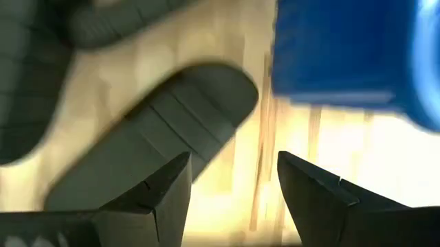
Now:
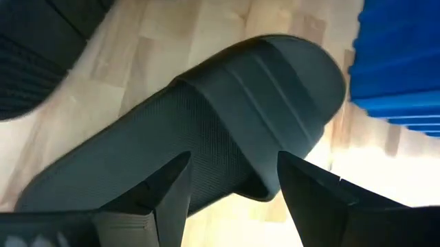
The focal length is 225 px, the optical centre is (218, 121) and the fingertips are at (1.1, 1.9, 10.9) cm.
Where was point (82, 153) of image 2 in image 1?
[82, 165]
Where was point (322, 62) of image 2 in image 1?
[235, 78]
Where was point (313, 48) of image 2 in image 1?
[227, 69]
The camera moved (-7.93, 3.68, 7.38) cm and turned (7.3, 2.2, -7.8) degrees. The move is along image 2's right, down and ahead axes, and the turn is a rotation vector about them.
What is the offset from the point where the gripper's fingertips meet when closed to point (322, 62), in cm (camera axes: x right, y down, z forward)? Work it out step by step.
Match in image 1: (235, 78)
Lens distortion: small
Corrected for the turn = (235, 78) rotated by (-7.3, -2.2, 7.8) degrees = (230, 109)
Parallax in x = 230 − 322 = -92 px
Pixels from centre = 230 − 218 = 12 px
Depth = (focal length × move right − pixels from centre × move ahead) ÷ parallax = (225 × (-7.93) − 12 × 7.38) ÷ (-92) = (-1784.25 − 88.56) ÷ (-92) = -1872.81 ÷ (-92) = 20.4 cm
Right of the camera = (x − centre x) × depth ÷ focal length = (322 − 218) × 20.4 ÷ 225 = 9.4 cm
Down from the camera = (y − centre y) × depth ÷ focal length = (62 − 121) × 20.4 ÷ 225 = -5.3 cm
From the fingertips = (right, down, depth) − fingertips = (9.4, -5.3, 20.4) − (1.1, 1.9, 10.9) = (8.3, -7.2, 9.5) cm
Between the fingers? no
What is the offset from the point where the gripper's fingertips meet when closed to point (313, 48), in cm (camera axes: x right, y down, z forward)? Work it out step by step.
Match in image 1: (227, 69)
Lens distortion: small
Corrected for the turn = (227, 69) rotated by (-7.3, -2.2, 7.8) degrees = (223, 100)
Parallax in x = 223 − 313 = -90 px
Pixels from centre = 223 − 218 = 5 px
Depth = (focal length × move right − pixels from centre × move ahead) ÷ parallax = (225 × (-7.93) − 5 × 7.38) ÷ (-90) = (-1784.25 − 36.9) ÷ (-90) = -1821.15 ÷ (-90) = 20.2 cm
Right of the camera = (x − centre x) × depth ÷ focal length = (313 − 218) × 20.2 ÷ 225 = 8.5 cm
Down from the camera = (y − centre y) × depth ÷ focal length = (48 − 121) × 20.2 ÷ 225 = -6.6 cm
From the fingertips = (right, down, depth) − fingertips = (8.5, -6.6, 20.2) − (1.1, 1.9, 10.9) = (7.4, -8.5, 9.3) cm
Between the fingers? no
